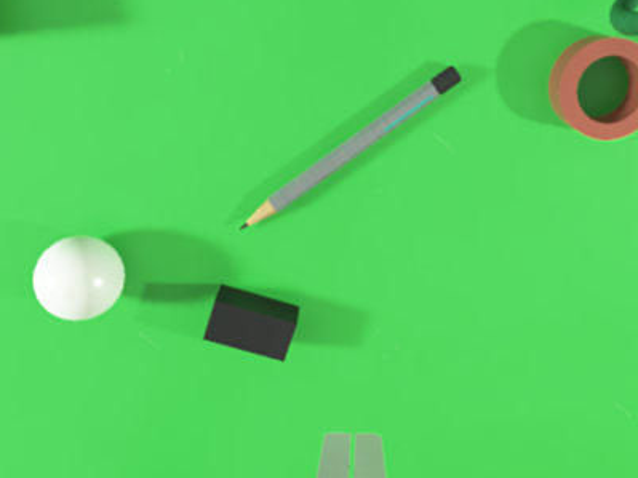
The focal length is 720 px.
**What's the fingertip-to-target distance if the target is the roll of tape at (635, 95) in centimetres? No need to be exact. Format: JSON**
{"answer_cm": 25}

**Are my fingertips within 50 cm of the spot at (627, 306)? Format: JSON**
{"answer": true}

**The gripper must shift which way to line up with the ball at (79, 277), left or right? Format: JSON**
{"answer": "left"}

**I need the distance between the fingertips and the block at (251, 323). (in centimetres) No need to be exact. Format: JSON**
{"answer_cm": 22}

